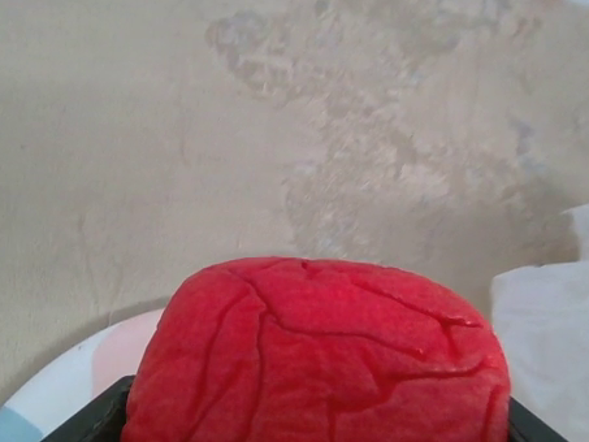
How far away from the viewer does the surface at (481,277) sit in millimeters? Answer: The camera is 361 mm from the surface at (481,277).
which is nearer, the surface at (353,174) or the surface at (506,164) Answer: It looks like the surface at (353,174) is nearer.
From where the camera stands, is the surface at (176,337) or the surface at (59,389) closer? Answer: The surface at (176,337), it seems.
